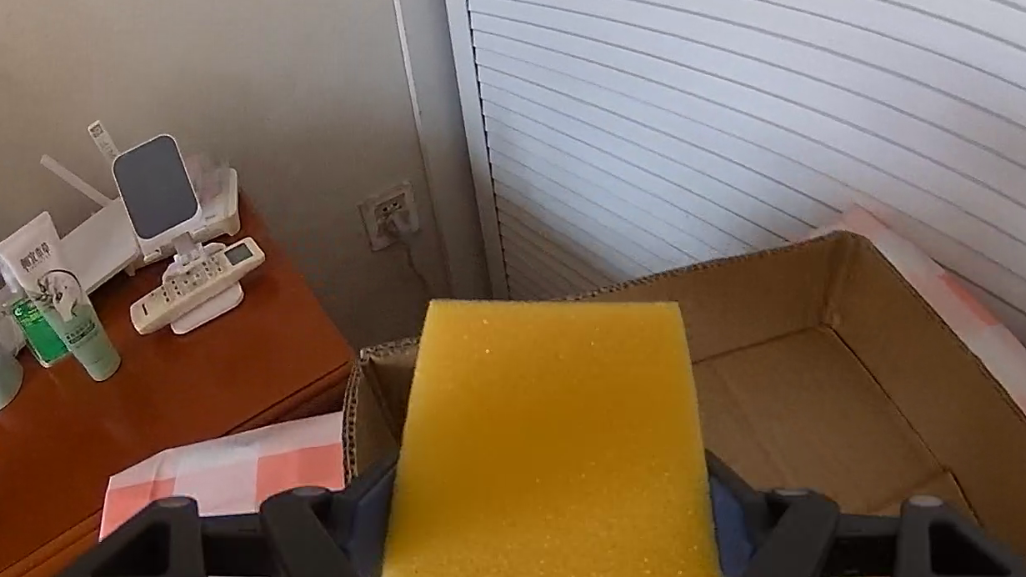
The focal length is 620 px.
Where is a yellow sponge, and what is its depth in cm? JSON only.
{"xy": [551, 500], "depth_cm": 11.0}
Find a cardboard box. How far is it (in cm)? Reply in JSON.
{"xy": [833, 383], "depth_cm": 29.3}
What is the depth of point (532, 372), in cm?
13.5
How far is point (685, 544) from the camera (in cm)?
10.5
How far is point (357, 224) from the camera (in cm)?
86.5
